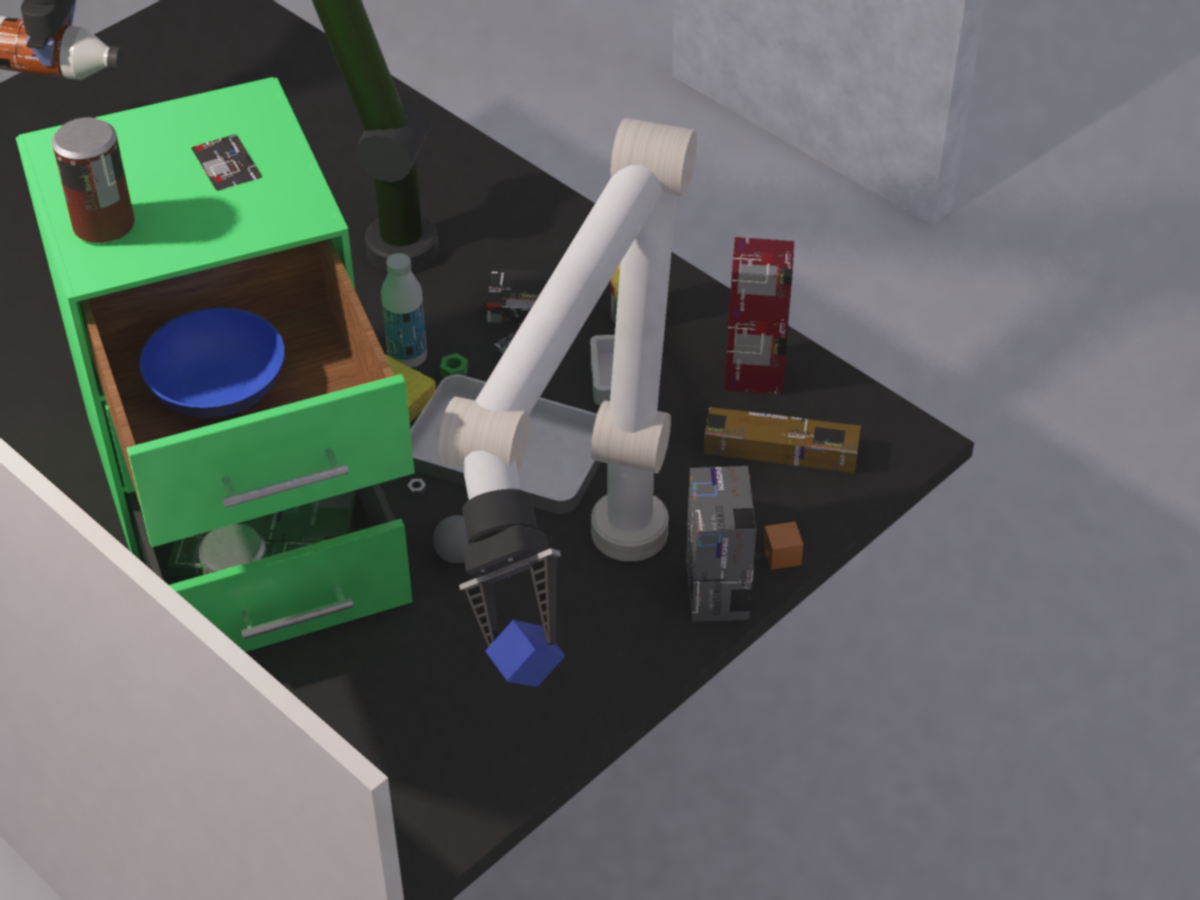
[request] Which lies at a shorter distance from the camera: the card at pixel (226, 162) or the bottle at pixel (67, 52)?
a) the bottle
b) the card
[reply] b)
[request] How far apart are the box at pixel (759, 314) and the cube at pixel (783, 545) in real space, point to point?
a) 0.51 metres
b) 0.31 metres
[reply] b)
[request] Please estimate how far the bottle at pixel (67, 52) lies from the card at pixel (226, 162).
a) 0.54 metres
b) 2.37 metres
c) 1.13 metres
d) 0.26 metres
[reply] a)
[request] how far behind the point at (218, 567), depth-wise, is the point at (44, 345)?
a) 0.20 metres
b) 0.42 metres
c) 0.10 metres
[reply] b)
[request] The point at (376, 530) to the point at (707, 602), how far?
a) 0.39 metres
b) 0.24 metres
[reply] a)
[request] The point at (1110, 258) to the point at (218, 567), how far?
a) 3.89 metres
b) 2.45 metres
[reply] b)
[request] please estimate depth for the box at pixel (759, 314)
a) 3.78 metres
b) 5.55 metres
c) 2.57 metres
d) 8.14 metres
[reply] c)
